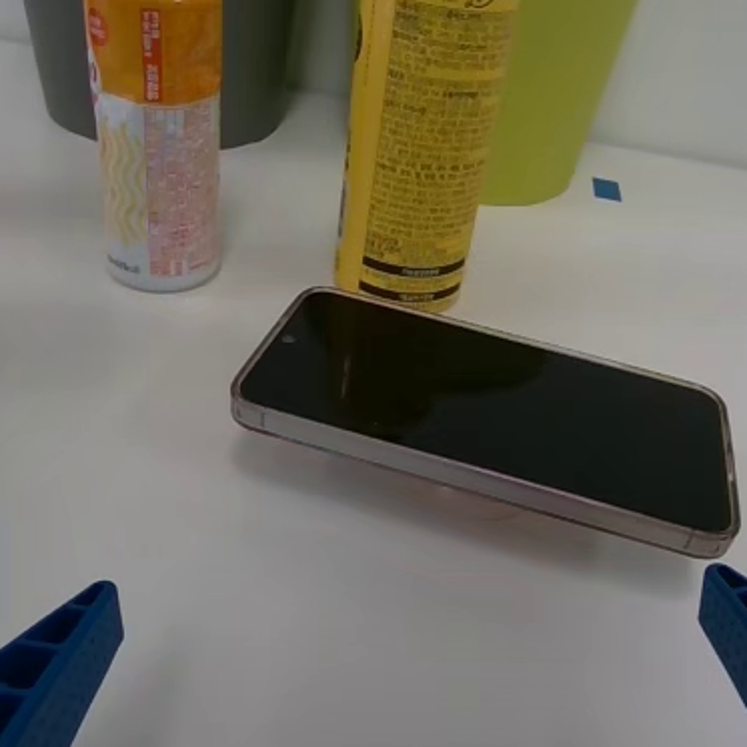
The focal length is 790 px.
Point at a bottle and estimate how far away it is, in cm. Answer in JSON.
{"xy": [433, 69], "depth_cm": 30.3}
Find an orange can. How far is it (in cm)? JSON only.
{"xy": [157, 117], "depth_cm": 31.1}
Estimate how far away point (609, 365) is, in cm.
29.2
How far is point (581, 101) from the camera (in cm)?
48.3
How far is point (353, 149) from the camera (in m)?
0.341
